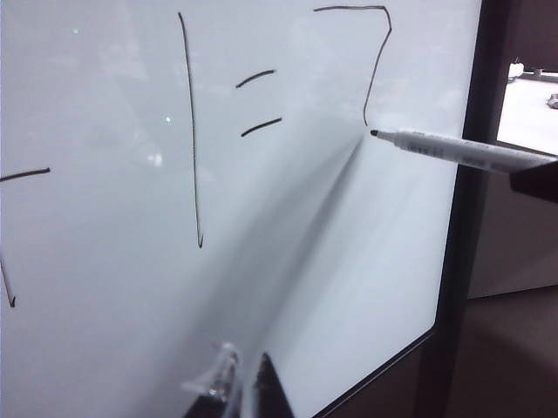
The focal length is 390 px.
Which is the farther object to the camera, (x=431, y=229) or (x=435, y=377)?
(x=435, y=377)

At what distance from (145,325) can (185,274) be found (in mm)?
37

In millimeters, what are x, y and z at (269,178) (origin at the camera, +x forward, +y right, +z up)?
(256, -11, 21)

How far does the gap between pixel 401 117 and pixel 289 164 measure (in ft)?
0.370

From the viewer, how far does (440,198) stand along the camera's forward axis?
39.7 cm

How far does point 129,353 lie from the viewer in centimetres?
23.7

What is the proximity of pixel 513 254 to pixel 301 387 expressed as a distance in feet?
4.309

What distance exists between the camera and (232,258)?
260 mm

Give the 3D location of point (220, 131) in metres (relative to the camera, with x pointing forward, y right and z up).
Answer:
(0.223, -0.037, 0.044)

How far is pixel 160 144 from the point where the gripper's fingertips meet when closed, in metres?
0.143

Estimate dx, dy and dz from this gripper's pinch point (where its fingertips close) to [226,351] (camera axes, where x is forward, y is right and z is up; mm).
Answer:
(192, -34, -64)

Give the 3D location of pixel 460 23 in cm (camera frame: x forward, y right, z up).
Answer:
(32.1, 14.0, 15.1)

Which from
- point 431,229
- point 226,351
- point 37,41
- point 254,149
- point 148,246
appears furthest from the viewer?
point 431,229

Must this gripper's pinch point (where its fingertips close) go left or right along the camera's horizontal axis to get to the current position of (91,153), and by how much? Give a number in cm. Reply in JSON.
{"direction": "left", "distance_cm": 8.2}

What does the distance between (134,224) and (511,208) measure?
1366 mm

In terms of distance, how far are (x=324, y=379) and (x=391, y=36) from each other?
1.001 feet

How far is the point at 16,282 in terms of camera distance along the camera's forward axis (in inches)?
7.32

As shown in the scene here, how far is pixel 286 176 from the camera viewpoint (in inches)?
10.41

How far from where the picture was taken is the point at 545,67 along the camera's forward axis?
1237 mm

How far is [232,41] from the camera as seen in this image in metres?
0.210

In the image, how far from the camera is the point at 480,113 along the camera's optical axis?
1.211ft

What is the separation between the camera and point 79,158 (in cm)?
18.4

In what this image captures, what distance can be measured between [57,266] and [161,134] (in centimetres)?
8.2

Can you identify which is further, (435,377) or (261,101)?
(435,377)

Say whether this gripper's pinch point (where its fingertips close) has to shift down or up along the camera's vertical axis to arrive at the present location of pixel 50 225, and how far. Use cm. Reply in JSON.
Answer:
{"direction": "up", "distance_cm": 3.1}

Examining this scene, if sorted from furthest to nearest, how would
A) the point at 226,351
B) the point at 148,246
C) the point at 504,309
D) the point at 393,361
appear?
the point at 504,309 → the point at 393,361 → the point at 226,351 → the point at 148,246
